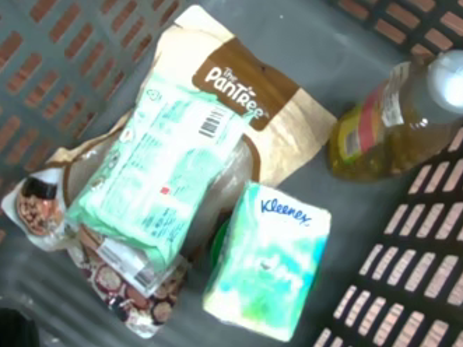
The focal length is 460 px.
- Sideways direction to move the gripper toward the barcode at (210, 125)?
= left
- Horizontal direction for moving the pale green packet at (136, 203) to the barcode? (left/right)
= right
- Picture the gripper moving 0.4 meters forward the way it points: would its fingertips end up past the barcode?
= Yep.
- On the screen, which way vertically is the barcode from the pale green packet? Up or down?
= up
